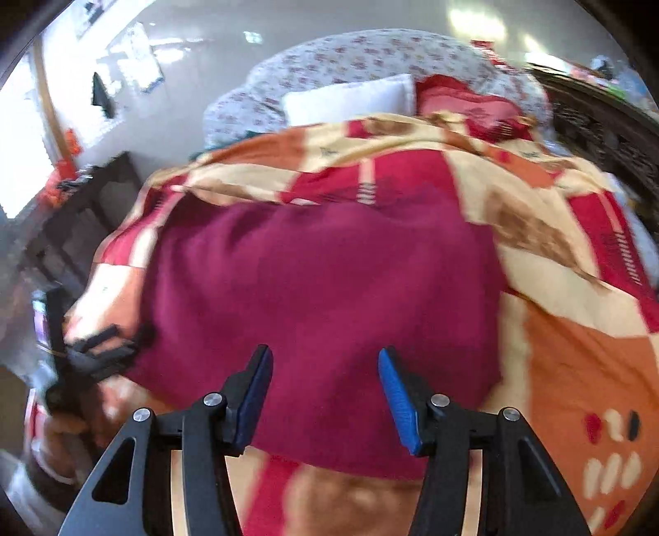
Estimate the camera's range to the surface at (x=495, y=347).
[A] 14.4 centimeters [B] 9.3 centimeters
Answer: [A]
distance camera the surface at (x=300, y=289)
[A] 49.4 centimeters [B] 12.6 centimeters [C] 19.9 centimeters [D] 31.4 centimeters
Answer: [C]
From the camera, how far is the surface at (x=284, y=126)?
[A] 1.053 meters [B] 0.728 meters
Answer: [B]
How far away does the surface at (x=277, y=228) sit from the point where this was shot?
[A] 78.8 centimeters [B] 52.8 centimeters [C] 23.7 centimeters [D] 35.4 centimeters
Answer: [C]
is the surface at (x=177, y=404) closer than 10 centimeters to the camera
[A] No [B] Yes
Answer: [A]
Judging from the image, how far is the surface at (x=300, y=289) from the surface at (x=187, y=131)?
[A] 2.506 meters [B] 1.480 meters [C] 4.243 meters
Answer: [B]
